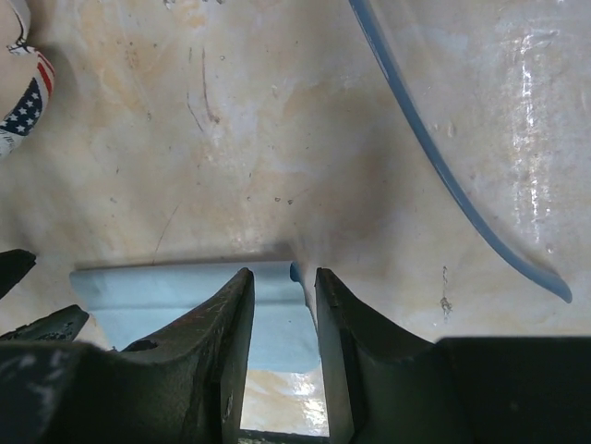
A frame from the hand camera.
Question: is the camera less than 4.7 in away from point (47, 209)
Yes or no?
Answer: no

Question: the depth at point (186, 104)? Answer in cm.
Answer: 14.3 cm

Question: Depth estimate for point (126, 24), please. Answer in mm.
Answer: 136 mm

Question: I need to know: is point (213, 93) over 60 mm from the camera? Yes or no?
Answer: yes

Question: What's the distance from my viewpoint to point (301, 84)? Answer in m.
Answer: 0.127 m

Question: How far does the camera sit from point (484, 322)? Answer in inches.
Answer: 5.7 in

